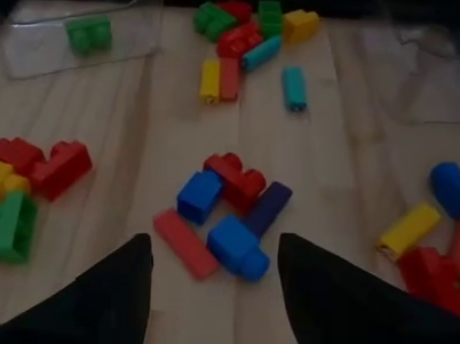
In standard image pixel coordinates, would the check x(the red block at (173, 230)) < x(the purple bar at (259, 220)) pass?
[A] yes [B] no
A
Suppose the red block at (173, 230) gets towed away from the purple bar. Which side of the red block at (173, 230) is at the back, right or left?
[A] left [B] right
B
